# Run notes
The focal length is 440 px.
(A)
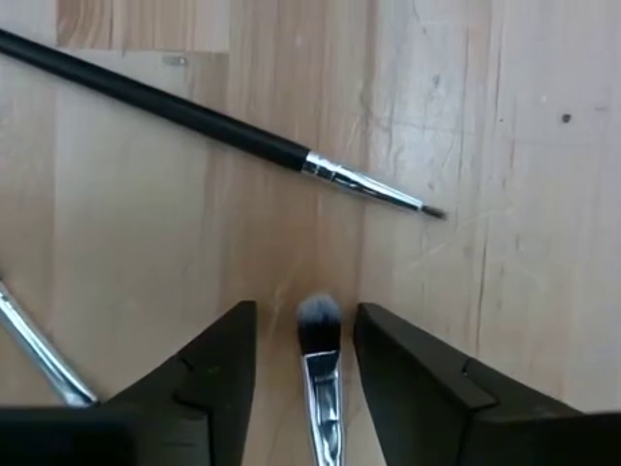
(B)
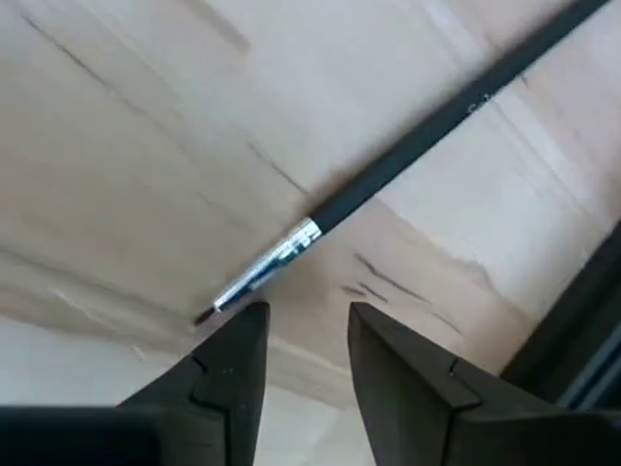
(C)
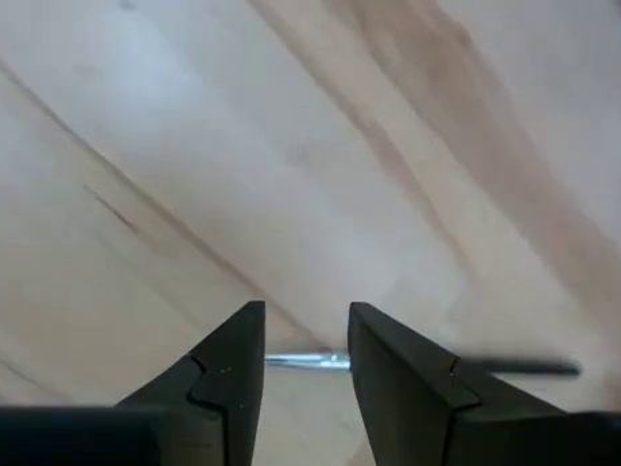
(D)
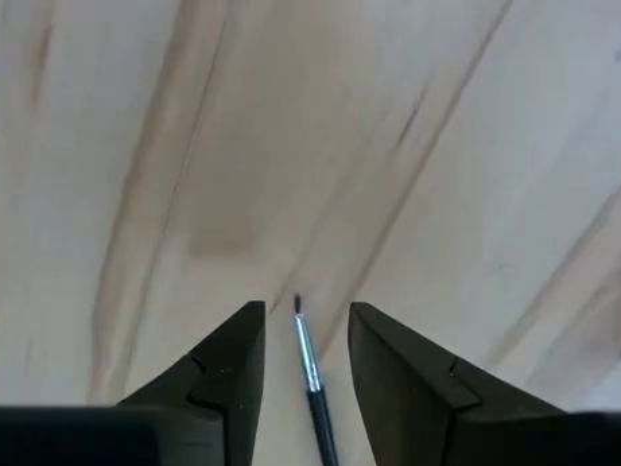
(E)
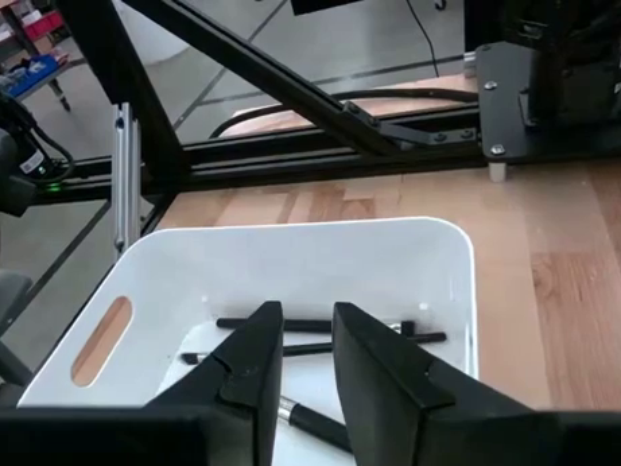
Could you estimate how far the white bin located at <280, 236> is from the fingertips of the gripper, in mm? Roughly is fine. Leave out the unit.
146

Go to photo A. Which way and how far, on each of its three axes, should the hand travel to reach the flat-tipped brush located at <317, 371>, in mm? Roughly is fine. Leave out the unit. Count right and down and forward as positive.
2, 13, -4

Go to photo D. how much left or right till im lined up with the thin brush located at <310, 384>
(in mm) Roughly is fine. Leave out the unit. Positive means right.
4

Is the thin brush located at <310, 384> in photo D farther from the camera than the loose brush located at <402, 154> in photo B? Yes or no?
yes

